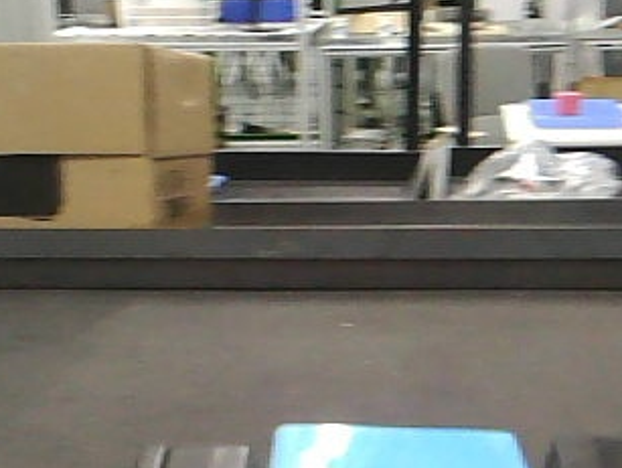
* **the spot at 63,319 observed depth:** 1122 mm
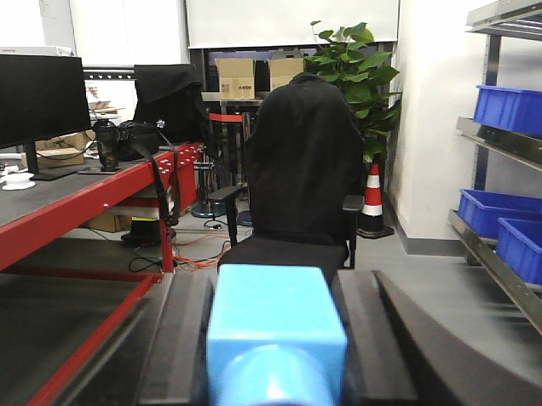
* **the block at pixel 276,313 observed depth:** 86 mm
